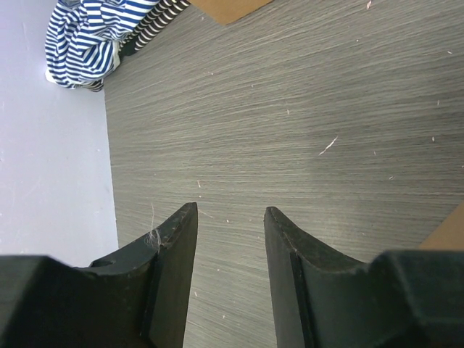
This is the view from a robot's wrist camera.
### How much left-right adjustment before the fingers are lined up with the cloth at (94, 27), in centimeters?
18 to the left

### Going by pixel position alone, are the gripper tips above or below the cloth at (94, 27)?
below

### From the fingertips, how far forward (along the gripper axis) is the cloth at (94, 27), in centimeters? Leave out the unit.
31

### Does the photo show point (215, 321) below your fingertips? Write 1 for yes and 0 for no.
1

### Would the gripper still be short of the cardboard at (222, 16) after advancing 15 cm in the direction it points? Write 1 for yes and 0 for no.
1

